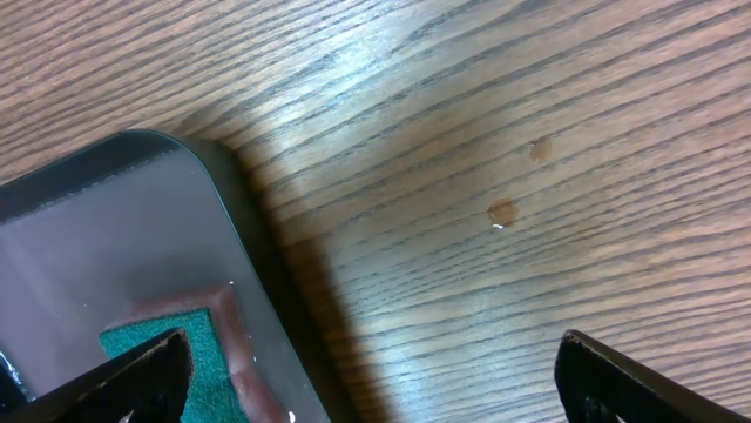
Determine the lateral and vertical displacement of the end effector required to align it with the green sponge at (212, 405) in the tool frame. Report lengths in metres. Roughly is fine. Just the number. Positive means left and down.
0.07, 0.08
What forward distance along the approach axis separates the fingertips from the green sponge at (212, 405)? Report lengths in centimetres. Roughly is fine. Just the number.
5
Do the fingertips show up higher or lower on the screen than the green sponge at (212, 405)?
higher
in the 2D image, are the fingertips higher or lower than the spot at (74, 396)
higher
